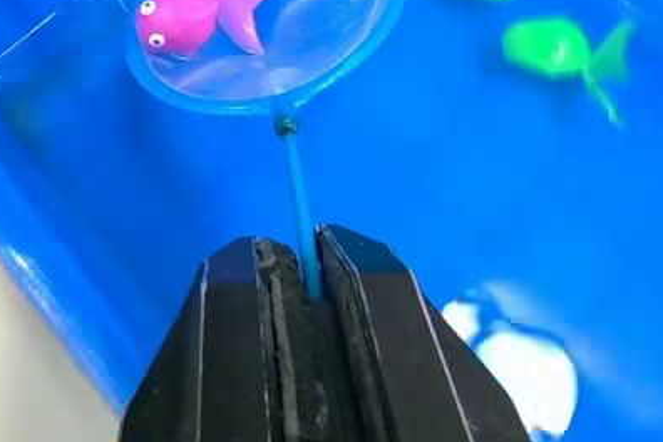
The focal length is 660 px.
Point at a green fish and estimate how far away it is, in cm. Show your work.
Location: (549, 47)
Edge pixels: (505, 59), (627, 73)
Size in the image = sqrt((627 - 505)^2 + (73 - 59)^2) = 123 px
Real size ≈ 3.7 cm
Depth = focal length * real size / size in the image = 660 * 3.7 / 123 = 19.9 cm
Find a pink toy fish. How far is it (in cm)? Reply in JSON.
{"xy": [178, 20], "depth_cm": 17.2}
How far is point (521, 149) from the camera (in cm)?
19.7
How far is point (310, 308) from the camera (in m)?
0.076
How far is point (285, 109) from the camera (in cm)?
14.7
